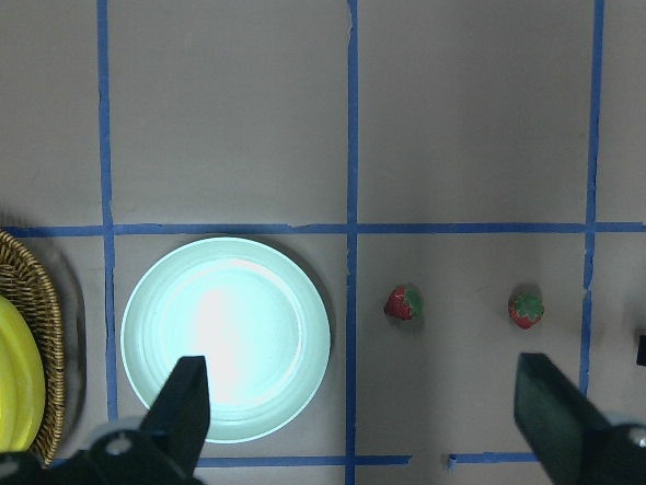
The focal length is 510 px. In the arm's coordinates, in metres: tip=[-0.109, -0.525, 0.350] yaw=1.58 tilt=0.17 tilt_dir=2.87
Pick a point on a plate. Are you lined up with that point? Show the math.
Plate: pixel (229, 300)
Spot straight below the gripper: (327, 271)
Error right in the picture ≈ -0.097 m
Error up in the picture ≈ -0.026 m
Picture right, in the arm's axes = (cos(yaw), sin(yaw)) = (cos(1.58), sin(1.58)) = (-0.009, 1.000)
Picture up, in the arm's axes = (-sin(yaw), cos(yaw)) = (-1.000, -0.009)
Move = error right * picture right + error up * picture up = -0.097 * (-0.009, 1.000) + (-0.026) * (-1.000, -0.009) = (0.027, -0.097) m
New position = tip + move = (-0.109, -0.525) + (0.027, -0.097) = (-0.082, -0.622) m
Length of the move = sqrt(0.027^2 + (-0.097)^2) = 0.101 m
Lined up (within 0.02 m)? 0.101 >= 0.02, so no
